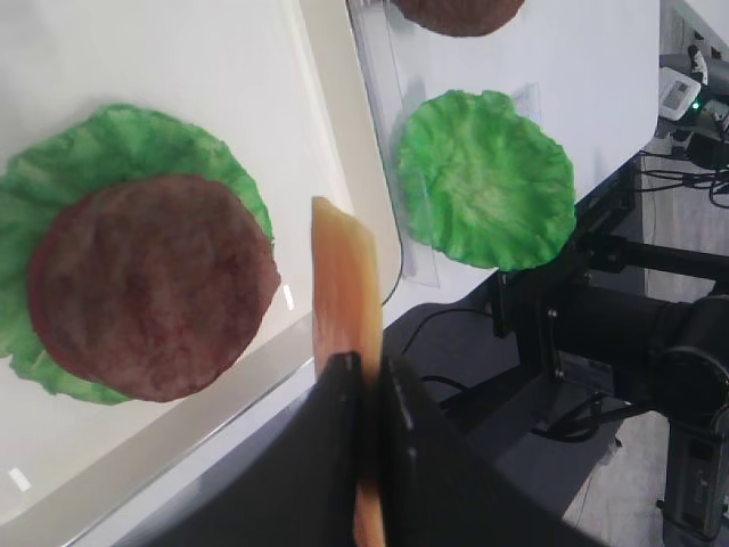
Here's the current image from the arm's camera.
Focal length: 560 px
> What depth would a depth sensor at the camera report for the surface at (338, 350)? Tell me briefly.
Maybe 0.133 metres.
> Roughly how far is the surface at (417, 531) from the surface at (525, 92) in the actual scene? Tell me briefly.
Approximately 0.433 metres.
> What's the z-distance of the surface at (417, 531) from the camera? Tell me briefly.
0.061 metres.
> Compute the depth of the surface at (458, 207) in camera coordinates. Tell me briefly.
Around 0.355 metres.
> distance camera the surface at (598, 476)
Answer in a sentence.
It's roughly 2.638 metres from the lens.
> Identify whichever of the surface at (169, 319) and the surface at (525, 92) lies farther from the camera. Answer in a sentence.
The surface at (525, 92) is further away.
